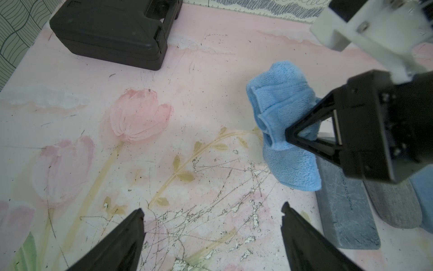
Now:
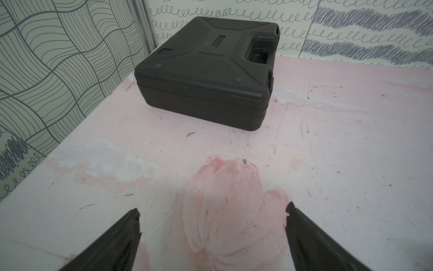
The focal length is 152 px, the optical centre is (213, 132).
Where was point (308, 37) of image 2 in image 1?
out of view
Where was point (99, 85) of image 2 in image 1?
[16, 33]
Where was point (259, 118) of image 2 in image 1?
[154, 61]
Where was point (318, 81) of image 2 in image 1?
[213, 30]
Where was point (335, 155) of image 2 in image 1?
[205, 82]
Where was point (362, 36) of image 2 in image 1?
out of view
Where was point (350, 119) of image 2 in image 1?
[222, 59]
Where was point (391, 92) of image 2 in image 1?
[256, 39]
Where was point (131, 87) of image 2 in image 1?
[52, 37]
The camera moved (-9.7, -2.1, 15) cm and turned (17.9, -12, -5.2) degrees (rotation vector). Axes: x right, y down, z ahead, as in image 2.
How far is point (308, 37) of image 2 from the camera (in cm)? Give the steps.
In image 1: out of view, so can't triangulate
Depth by eye ≈ 34.2 cm
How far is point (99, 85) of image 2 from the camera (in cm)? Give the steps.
In image 1: (16, 33)
Lens distortion: small, but non-square pixels can throw off triangulation
Depth by eye ≈ 30.8 cm
